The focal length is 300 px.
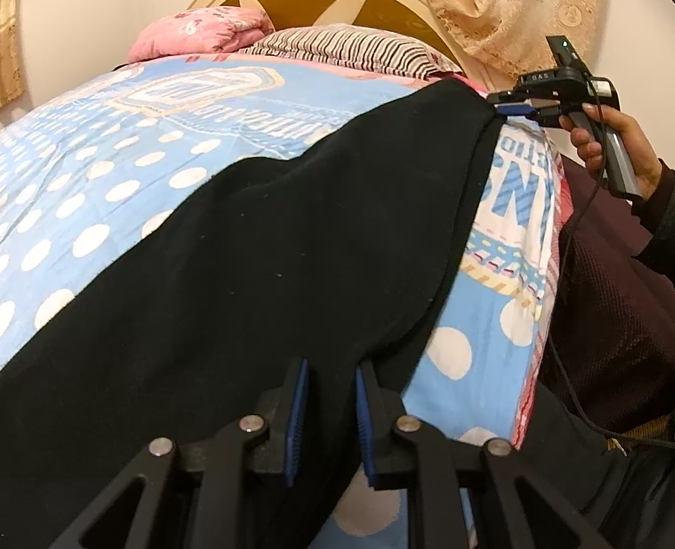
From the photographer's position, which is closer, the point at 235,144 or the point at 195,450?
the point at 195,450

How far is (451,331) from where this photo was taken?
15.4cm

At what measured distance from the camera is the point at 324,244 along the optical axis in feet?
0.526

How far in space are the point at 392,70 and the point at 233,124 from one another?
0.498 m

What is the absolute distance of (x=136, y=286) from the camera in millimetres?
125

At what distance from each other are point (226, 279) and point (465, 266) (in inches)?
5.72

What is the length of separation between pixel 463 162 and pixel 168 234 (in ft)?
0.791

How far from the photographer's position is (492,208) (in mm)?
219

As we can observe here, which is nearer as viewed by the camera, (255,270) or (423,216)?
(255,270)

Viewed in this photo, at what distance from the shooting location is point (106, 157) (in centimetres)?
23.0

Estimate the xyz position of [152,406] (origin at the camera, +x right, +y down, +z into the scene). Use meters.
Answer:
(-0.073, 0.052, 0.093)

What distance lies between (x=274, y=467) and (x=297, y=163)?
0.659 ft

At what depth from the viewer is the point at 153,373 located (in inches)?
3.98

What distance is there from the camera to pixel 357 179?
0.203 m

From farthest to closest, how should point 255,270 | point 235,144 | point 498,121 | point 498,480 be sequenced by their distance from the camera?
point 498,121 → point 235,144 → point 255,270 → point 498,480

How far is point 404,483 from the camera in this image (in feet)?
0.209

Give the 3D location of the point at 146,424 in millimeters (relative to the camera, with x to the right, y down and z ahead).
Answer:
(-75, 58, 88)

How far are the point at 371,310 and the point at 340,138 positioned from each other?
0.165 metres

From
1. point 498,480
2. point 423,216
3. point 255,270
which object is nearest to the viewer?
point 498,480

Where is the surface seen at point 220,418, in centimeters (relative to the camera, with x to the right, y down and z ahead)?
(-4.4, 5.4, 9.8)

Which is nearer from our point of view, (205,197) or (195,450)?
(195,450)

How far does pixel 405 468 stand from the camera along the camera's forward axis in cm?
6.4

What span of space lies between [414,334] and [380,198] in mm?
96
